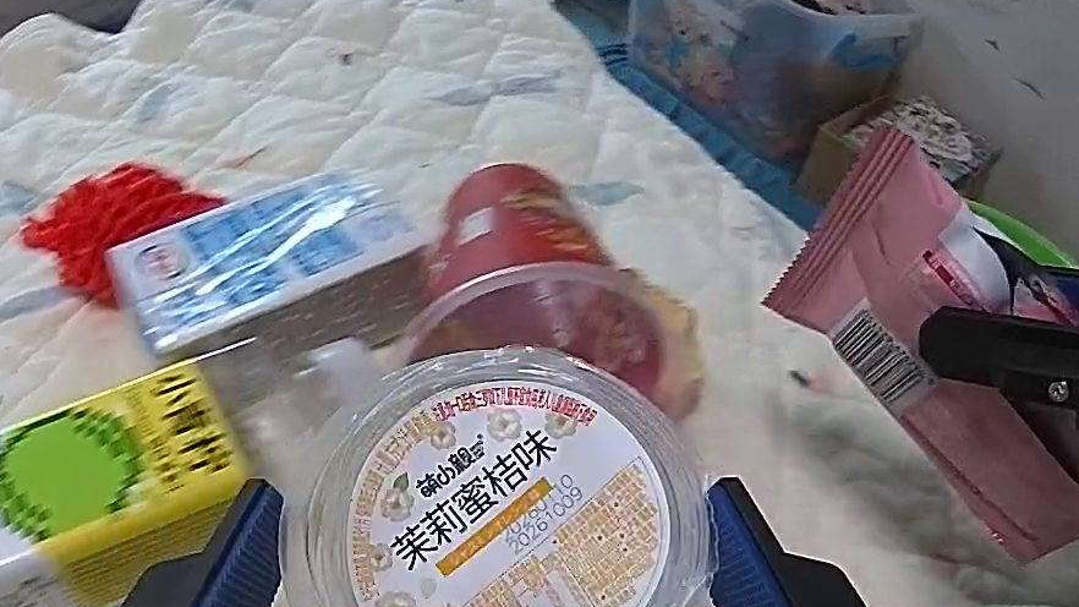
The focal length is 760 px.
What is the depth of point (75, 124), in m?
0.392
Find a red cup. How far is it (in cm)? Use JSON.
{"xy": [520, 269], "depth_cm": 19.7}
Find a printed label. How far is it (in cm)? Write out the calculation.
Pixel: (505, 524)
Edge pixels: (349, 534), (671, 534)
Size in the image = 671 - 349 = 322 px
Actual size ≈ 5.3 cm
Distance = focal length * actual size / size in the image = 760 * 5.3 / 322 = 12.5 cm
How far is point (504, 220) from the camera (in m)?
0.240
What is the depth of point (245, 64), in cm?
45.4
